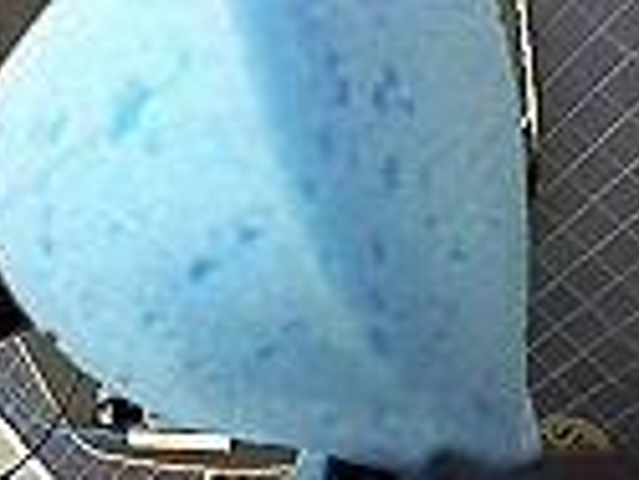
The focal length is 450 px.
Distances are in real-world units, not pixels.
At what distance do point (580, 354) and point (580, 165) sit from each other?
285mm

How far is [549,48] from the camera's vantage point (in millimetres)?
627

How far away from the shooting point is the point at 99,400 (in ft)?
1.526

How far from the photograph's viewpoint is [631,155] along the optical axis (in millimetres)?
629

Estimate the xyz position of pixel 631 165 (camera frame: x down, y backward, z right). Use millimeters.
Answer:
(-103, -632, 432)

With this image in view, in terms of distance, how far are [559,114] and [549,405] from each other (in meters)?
0.445

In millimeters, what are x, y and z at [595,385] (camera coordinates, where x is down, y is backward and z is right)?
(223, -691, 422)

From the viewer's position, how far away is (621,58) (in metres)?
0.612

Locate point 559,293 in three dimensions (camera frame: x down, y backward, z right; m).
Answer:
(0.081, -0.680, 0.360)

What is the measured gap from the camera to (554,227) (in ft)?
2.185

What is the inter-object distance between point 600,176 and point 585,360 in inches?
10.91

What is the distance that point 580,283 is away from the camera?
672 mm

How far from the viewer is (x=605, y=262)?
0.659 m

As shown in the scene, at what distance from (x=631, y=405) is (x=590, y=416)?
2.30 inches

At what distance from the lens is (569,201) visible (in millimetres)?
656

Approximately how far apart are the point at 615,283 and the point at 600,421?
8.67 inches

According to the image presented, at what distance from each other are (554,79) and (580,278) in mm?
290

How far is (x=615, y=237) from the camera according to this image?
25.63 inches
